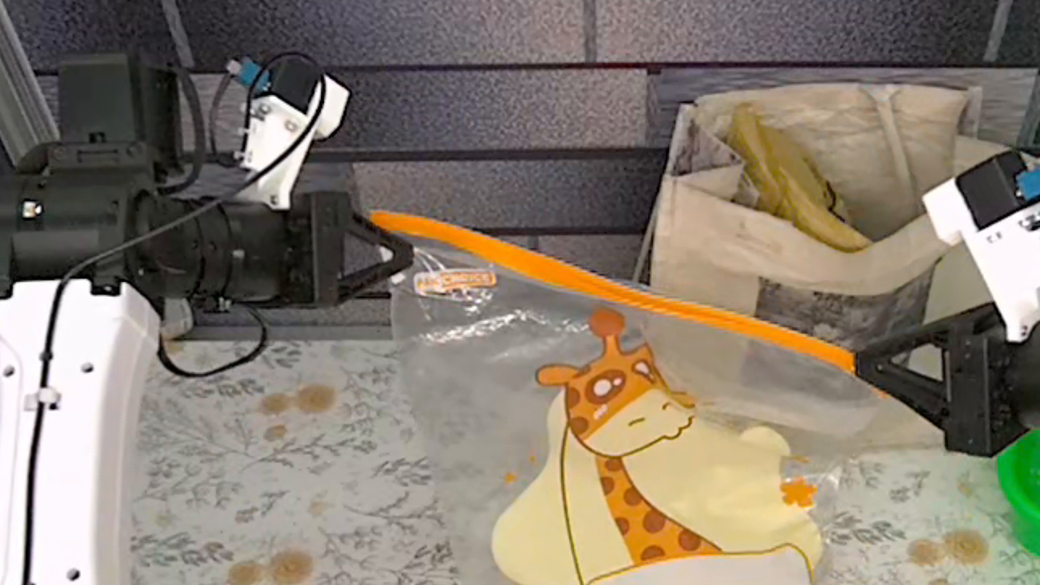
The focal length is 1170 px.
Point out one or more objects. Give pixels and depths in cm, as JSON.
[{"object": "banana in tote bag", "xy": [787, 181], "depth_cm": 96.5}]
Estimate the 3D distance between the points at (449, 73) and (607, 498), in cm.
42.3
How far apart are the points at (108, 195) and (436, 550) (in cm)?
57.2
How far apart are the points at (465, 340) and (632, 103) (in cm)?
38.3
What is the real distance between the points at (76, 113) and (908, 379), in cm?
46.9
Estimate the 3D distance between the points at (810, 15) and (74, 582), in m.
0.778
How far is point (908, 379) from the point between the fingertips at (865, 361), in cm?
2.8
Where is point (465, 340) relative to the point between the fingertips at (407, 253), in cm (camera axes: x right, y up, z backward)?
3.3, -5.4, -3.5
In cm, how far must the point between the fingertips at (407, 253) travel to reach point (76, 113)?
22.4
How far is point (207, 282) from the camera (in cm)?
64.8
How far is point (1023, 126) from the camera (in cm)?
109.8
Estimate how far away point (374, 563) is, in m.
1.060
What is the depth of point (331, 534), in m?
1.076
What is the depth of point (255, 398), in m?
1.182
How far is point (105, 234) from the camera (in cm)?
53.5
